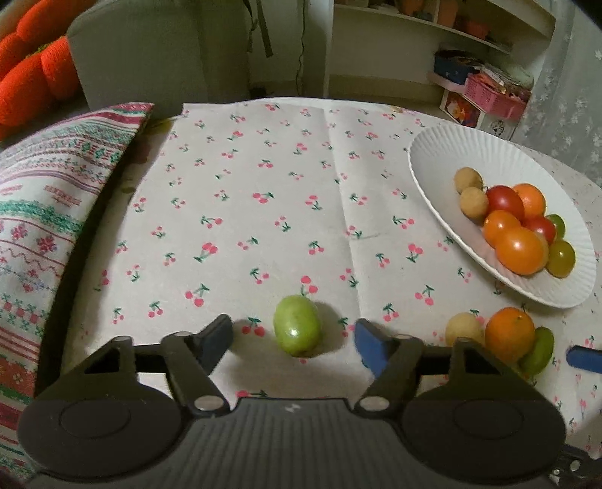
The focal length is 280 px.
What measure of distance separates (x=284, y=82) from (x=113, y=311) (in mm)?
1144

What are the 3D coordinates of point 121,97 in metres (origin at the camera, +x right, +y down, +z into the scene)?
(-0.225, -0.212, 0.273)

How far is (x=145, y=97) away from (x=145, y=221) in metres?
0.20

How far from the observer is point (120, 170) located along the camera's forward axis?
0.831ft

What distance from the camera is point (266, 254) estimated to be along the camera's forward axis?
0.19 m

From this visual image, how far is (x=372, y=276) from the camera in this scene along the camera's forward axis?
18.3 cm

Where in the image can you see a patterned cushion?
[49, 211]

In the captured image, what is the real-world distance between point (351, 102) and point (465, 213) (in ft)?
0.74

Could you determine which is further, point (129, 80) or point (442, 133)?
point (129, 80)

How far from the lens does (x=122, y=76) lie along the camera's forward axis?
25.1 centimetres

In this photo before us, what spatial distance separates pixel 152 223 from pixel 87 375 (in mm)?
170

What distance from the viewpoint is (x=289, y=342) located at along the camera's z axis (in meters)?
0.14

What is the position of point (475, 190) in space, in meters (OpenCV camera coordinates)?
(0.143, -0.052, 0.181)

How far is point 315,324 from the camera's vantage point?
0.469 feet

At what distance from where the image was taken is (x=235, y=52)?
43.3 cm

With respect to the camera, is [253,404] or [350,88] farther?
[350,88]

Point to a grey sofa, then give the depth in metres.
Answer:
[151,56], 0.239 metres

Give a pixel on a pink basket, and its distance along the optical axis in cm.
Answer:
(492, 99), 75.7 cm

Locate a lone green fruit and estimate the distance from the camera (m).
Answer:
[297, 330], 0.140 m

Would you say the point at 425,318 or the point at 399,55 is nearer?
the point at 425,318

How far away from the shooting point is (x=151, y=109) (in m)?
0.28
